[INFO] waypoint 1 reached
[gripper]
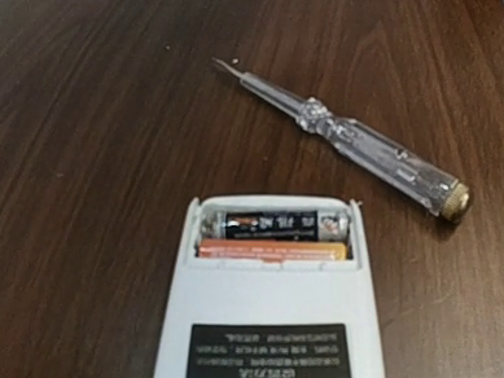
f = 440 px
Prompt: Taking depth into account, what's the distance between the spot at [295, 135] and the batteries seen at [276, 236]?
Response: about 2.2 in

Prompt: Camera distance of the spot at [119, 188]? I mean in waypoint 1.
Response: about 6.6 in

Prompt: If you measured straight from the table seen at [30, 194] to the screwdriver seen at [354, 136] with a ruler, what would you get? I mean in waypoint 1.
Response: about 5.3 in

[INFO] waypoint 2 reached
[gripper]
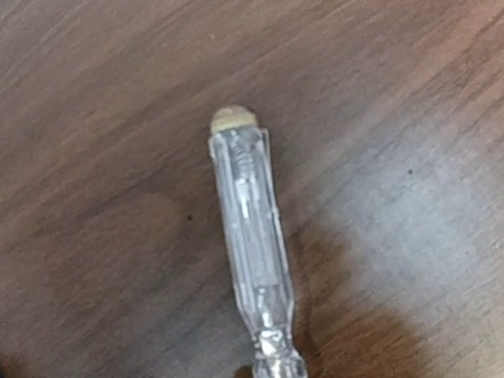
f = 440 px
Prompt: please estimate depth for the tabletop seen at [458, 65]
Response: about 4.4 in

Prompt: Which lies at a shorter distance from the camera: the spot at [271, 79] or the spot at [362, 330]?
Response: the spot at [362, 330]

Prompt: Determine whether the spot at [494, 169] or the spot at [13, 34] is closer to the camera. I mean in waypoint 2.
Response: the spot at [494, 169]

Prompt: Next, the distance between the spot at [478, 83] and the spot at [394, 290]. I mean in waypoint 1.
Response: about 4.6 in

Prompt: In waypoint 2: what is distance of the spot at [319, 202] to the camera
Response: about 4.5 in

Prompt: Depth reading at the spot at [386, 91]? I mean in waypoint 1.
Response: about 7.2 in

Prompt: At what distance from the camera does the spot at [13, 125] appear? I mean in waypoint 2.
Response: about 6.3 in

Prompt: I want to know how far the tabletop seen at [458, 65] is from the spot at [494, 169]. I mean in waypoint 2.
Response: about 1.2 in

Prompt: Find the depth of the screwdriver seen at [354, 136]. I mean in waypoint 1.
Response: about 6.3 in

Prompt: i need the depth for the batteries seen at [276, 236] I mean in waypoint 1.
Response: about 5.1 in

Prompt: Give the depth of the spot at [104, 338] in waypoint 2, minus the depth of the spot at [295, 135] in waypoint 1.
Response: -1.9 in

